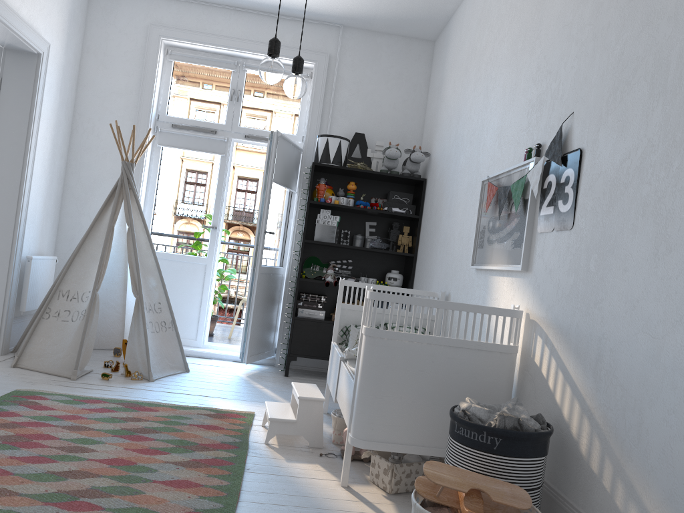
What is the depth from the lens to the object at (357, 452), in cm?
282.7
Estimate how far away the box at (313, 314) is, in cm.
478.6
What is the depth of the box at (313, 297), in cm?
478.9
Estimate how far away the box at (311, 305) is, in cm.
478.5
